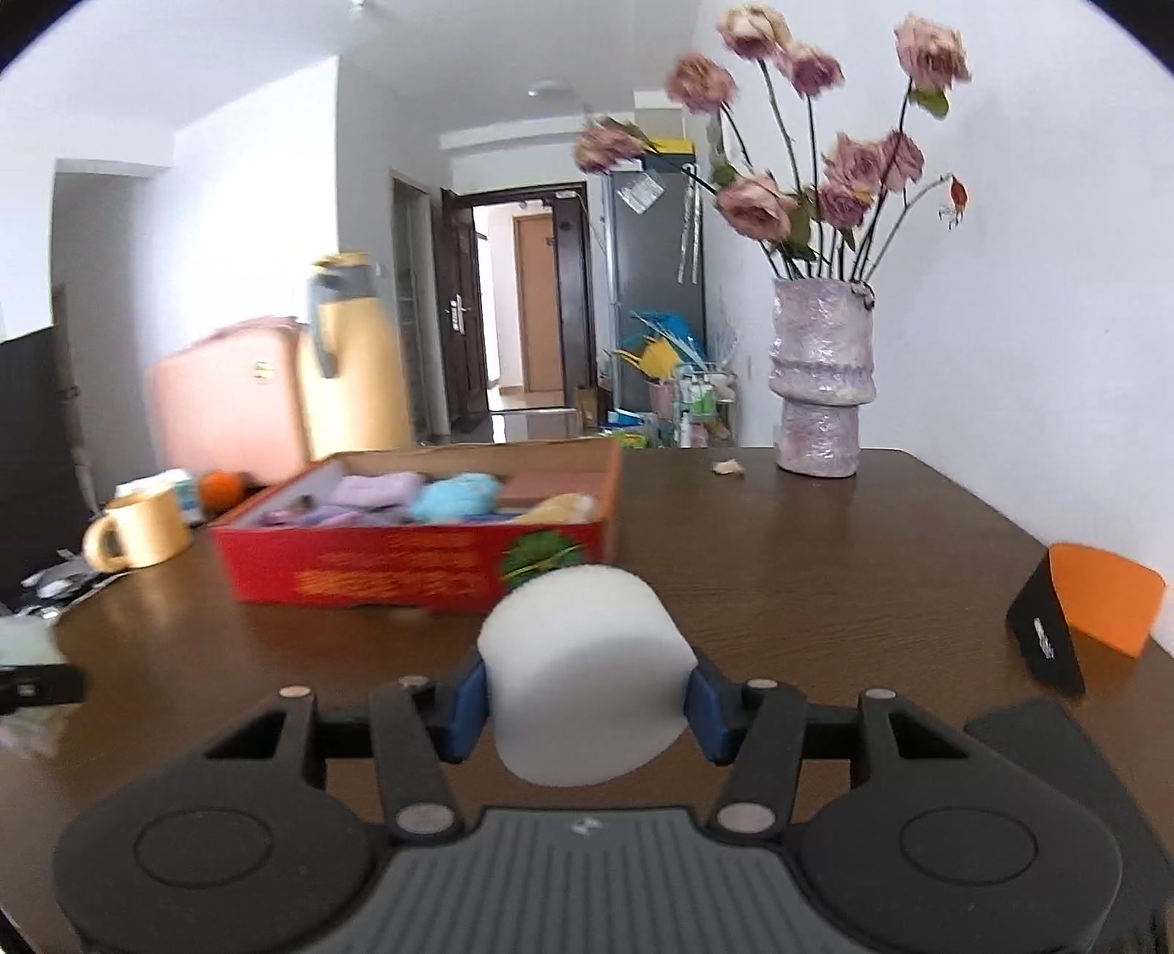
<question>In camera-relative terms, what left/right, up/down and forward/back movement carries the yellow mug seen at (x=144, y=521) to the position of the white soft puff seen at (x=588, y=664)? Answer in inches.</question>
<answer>19.9 inches to the right, 1.4 inches down and 14.0 inches back</answer>
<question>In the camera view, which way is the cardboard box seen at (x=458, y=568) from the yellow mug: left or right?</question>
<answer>Right</answer>
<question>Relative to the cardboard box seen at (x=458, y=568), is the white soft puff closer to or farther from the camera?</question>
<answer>Closer</answer>
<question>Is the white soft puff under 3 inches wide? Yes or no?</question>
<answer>Yes</answer>
